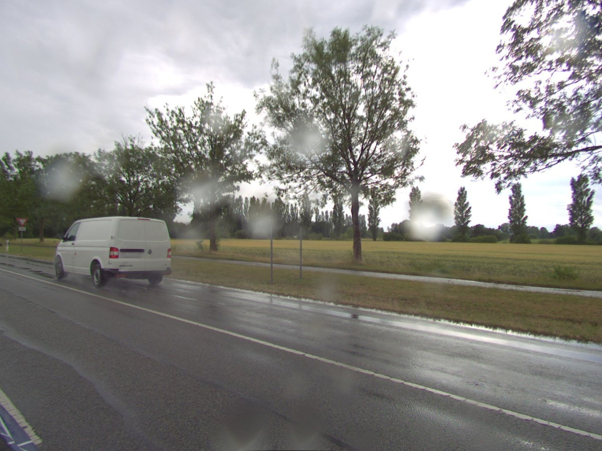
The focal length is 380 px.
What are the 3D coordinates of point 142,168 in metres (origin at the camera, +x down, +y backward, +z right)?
(-5.46, -36.92, -15.72)

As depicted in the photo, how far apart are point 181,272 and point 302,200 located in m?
13.1

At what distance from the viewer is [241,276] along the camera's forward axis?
15115 mm

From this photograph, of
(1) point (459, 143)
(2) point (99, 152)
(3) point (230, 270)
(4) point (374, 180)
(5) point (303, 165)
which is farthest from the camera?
(2) point (99, 152)

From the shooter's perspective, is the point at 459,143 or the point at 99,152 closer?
the point at 459,143

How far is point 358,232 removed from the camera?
2030 centimetres

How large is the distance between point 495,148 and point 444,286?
613cm

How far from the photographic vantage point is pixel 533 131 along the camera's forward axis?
1273cm

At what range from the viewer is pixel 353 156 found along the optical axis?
1806cm

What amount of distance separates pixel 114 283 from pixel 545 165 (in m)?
15.3

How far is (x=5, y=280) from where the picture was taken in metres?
11.7

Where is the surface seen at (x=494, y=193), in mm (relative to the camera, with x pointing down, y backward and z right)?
(-1285, -15592, 7953)

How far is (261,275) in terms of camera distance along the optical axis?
14.9 meters

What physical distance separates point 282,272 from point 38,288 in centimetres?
867

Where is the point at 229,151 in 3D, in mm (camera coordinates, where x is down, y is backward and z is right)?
(-6183, -32193, -6173)

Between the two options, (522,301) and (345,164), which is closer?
(522,301)

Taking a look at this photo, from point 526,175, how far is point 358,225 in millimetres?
8046

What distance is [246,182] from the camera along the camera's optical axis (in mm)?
27870

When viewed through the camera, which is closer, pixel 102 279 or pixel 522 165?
pixel 102 279

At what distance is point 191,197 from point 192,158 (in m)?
3.39

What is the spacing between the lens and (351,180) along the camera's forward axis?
806 inches

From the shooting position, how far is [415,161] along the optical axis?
63.4ft

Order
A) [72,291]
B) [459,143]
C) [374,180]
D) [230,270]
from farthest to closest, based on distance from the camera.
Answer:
[374,180]
[230,270]
[459,143]
[72,291]
